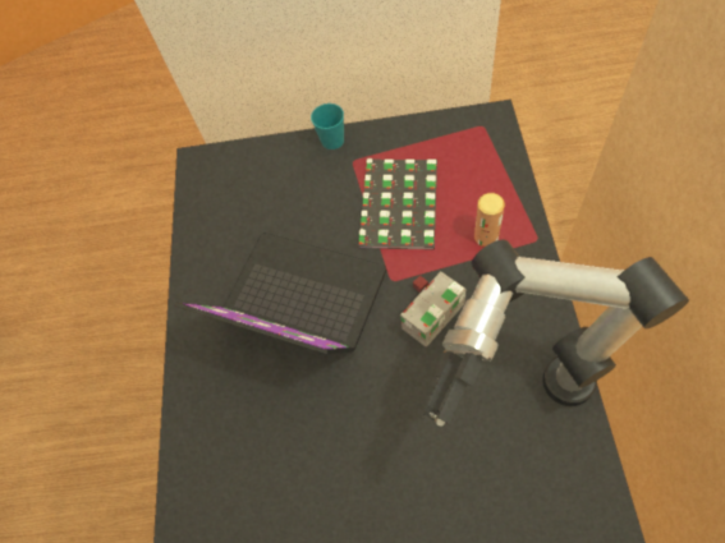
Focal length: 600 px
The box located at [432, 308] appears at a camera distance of 3.9 ft.
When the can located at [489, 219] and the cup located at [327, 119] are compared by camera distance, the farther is the cup.
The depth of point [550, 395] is 3.7 ft.
